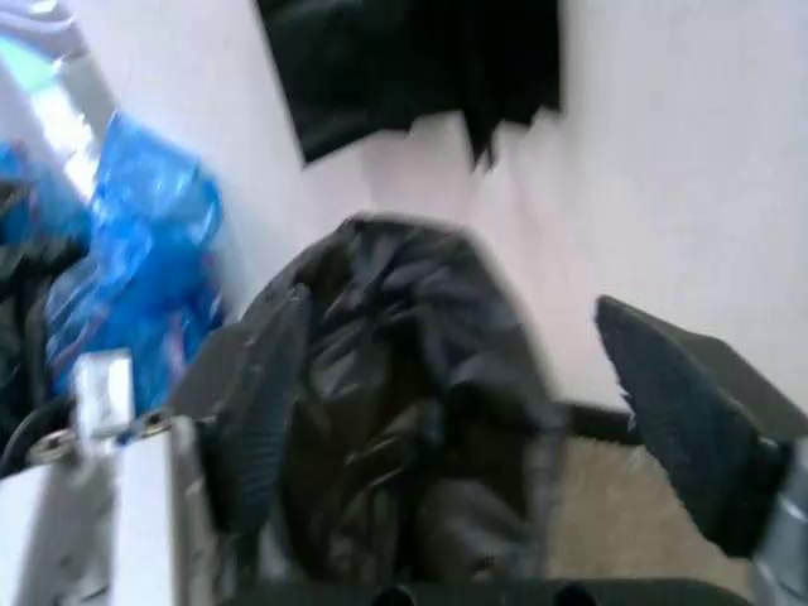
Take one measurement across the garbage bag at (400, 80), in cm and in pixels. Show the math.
Physical size: about 26.5 cm
Edges: (282, 80), (558, 80)
Size in pixels = 558 - 282 = 276 px
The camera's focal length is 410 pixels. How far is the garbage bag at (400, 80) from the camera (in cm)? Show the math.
Distance = focal length * physical size / size in pixels = 410 * 26.5 / 276 = 39.4 cm
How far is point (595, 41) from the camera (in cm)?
36.9
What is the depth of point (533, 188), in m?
0.47
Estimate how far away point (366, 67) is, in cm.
41.7
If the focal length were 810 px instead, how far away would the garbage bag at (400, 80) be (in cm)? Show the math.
Distance = focal length * physical size / size in pixels = 810 * 26.5 / 276 = 77.8 cm
